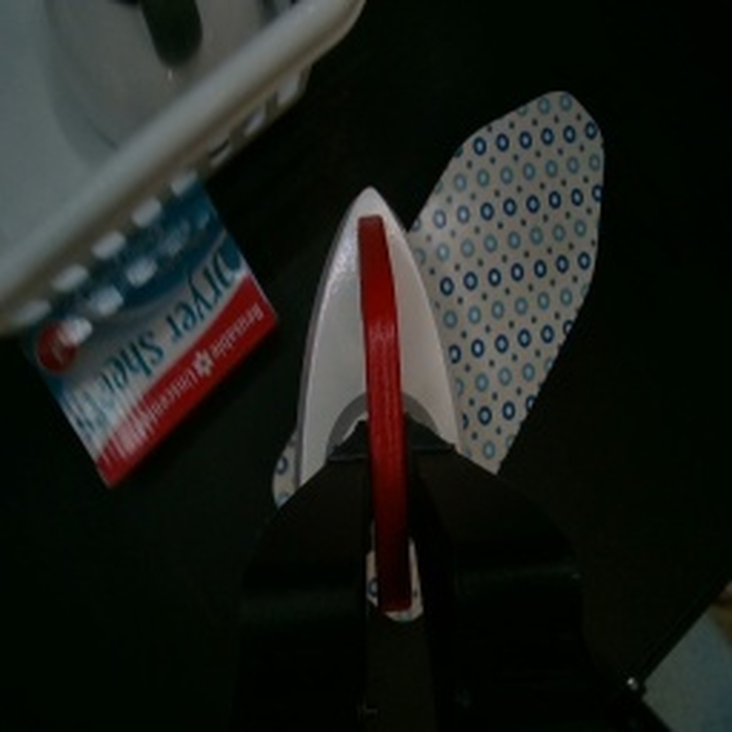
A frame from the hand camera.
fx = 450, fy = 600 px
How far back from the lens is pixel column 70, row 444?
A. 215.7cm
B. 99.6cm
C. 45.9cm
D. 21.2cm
D
